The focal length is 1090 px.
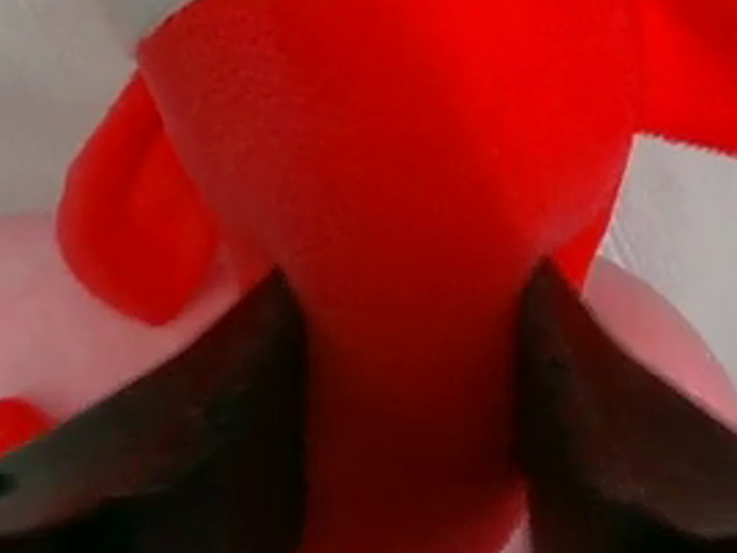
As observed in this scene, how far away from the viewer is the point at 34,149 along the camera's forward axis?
256mm

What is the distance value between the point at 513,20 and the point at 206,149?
39 millimetres

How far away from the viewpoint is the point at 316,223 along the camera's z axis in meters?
0.12

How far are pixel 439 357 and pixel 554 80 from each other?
35 mm

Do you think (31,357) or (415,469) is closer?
(415,469)

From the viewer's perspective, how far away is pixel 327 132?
0.12 metres

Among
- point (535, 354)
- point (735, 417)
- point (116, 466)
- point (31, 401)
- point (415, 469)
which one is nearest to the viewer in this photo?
point (116, 466)

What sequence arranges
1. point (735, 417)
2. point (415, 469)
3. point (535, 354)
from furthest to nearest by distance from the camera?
point (735, 417)
point (415, 469)
point (535, 354)

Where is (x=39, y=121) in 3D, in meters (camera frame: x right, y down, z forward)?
(-0.076, -0.036, 0.255)

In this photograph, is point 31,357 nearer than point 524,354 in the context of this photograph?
No

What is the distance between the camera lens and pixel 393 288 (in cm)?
12.5

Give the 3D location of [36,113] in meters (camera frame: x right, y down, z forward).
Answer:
(-0.077, -0.038, 0.254)

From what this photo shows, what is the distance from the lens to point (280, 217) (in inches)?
4.95

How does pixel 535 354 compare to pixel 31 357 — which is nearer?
pixel 535 354

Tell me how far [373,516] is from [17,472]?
2.38 inches

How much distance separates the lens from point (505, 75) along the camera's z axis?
0.390 ft

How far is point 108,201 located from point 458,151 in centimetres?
7.9

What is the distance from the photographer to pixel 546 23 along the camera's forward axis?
12.0 cm

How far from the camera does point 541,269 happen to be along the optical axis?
13.2 cm

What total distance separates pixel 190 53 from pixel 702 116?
0.215 feet

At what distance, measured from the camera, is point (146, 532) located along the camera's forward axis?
2.50 inches

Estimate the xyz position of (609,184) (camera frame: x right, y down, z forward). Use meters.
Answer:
(0.030, -0.012, 0.135)

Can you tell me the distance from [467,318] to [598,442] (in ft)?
0.14
